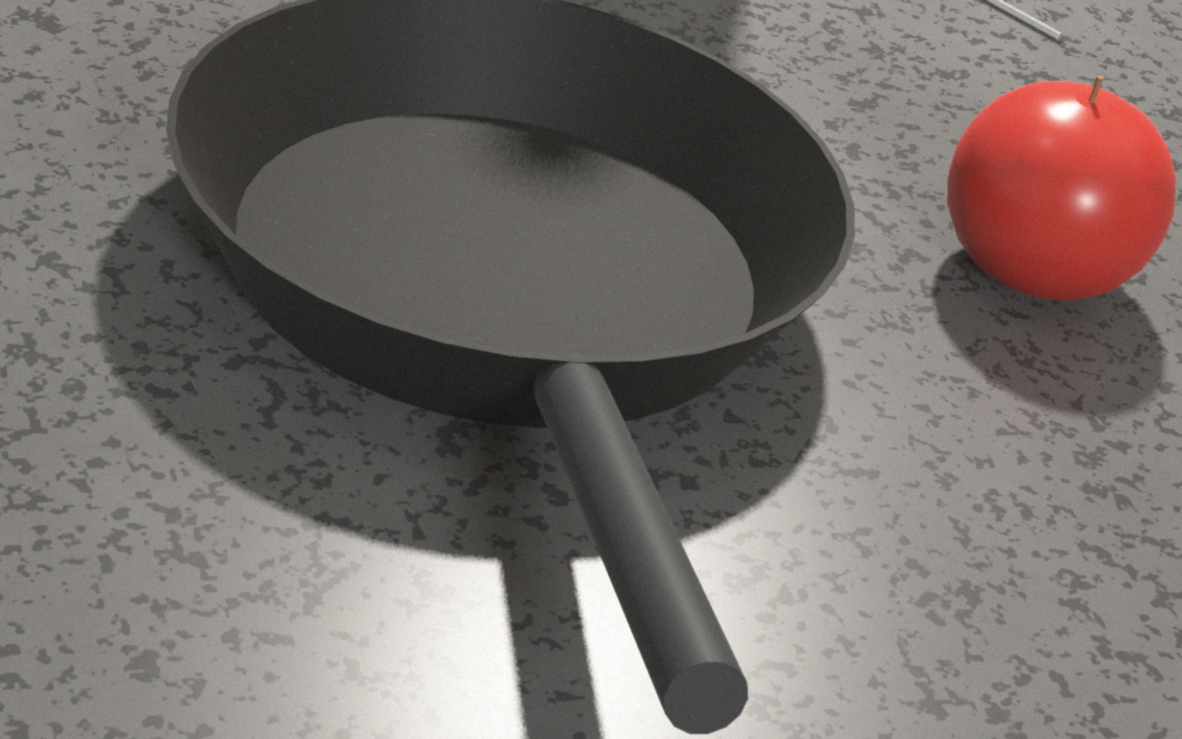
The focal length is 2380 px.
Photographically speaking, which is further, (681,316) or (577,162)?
(577,162)

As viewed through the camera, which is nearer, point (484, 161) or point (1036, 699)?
point (1036, 699)

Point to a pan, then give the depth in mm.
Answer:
(522,242), 855 mm

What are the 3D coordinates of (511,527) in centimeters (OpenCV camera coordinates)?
(-2.5, 4.9, 73.2)

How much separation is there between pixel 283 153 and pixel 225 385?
139 millimetres

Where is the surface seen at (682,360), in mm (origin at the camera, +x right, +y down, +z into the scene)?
(29, -3, 748)

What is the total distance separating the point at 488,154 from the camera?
0.899 meters

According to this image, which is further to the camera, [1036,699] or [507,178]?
[507,178]

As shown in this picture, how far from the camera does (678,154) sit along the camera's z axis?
90.8 cm

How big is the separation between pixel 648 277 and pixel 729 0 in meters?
0.240

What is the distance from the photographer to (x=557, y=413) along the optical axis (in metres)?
0.711

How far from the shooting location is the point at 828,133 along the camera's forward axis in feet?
3.178

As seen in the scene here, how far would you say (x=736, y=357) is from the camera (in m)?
0.775

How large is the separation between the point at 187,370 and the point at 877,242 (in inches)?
11.09

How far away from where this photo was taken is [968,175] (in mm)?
868

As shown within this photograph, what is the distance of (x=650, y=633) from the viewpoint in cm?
60.6

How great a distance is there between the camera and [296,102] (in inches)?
34.69

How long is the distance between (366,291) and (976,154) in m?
0.229
